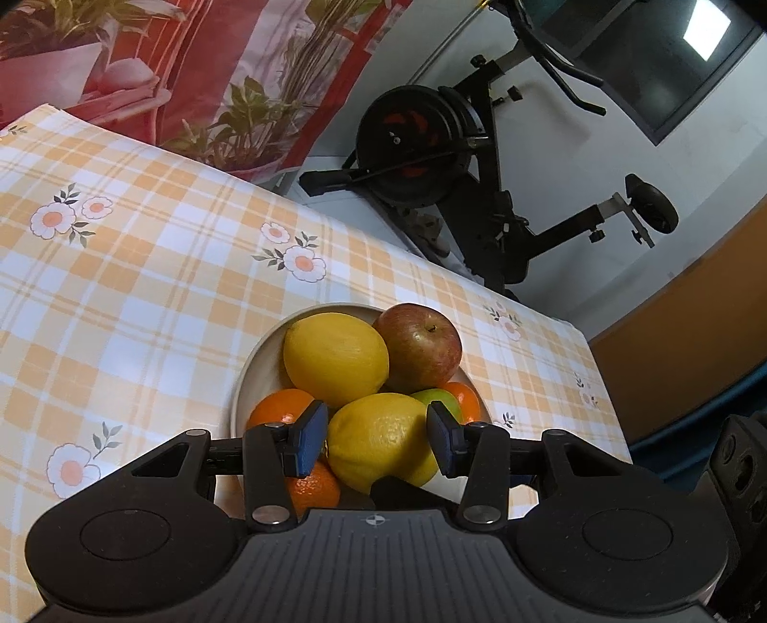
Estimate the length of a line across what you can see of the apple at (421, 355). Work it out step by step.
Physical span ~ 5.8 cm
Opposite edges: (411, 303), (429, 389)
Span in pixels = sqrt((429 - 411)**2 + (389 - 303)**2) = 88 px
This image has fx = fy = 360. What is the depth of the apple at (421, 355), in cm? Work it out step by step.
Distance = focal length * physical span / span in pixels = 360 * 5.8 / 88 = 23.7 cm
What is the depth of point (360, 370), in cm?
19.3
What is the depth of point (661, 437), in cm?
69.6
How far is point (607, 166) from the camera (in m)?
1.04
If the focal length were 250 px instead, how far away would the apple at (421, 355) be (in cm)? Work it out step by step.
Distance = focal length * physical span / span in pixels = 250 * 5.8 / 88 = 16.5 cm
